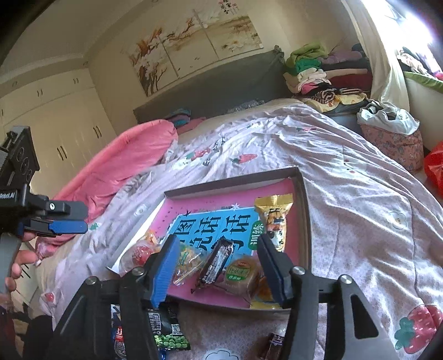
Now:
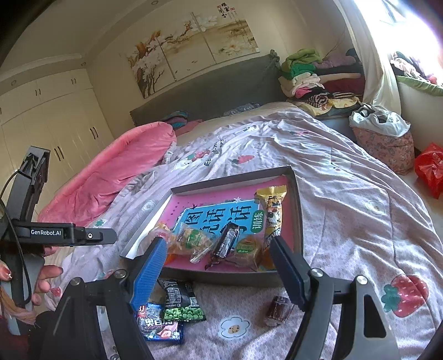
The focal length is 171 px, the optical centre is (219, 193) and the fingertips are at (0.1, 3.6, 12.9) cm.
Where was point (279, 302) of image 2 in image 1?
[275, 342]
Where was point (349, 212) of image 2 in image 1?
[366, 226]
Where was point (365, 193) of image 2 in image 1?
[384, 202]
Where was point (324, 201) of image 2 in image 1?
[337, 211]
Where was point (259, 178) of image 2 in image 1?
[262, 180]
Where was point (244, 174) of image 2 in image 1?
[245, 176]
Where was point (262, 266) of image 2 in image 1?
[257, 297]
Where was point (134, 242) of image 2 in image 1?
[121, 252]
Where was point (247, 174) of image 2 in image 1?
[248, 175]
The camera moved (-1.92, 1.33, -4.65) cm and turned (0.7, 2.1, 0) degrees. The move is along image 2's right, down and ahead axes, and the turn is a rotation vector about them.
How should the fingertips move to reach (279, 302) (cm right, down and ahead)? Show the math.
Same point in image 1: (275, 342)
Lens distortion: too large to triangulate
Depth by eye ~ 14.5 cm
Right of the camera ~ 6.4 cm
Down from the camera ~ 11.5 cm
Offset = (right, down, depth) - fingertips = (6.4, 11.5, 14.5) - (0.1, 3.6, 12.9) = (6.3, 7.9, 1.6) cm
Would the fingertips close on that exact spot? no
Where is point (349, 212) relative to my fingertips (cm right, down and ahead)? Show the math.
Same point in image 1: (366, 226)
Lens distortion: too large to triangulate
Depth by eye ~ 19.6 cm
Right of the camera ~ 19.1 cm
Down from the camera ~ 2.8 cm
Offset = (right, down, depth) - fingertips = (19.1, 2.8, 19.6) - (0.1, 3.6, 12.9) = (19.0, -0.8, 6.7) cm
Would the fingertips close on that exact spot? no
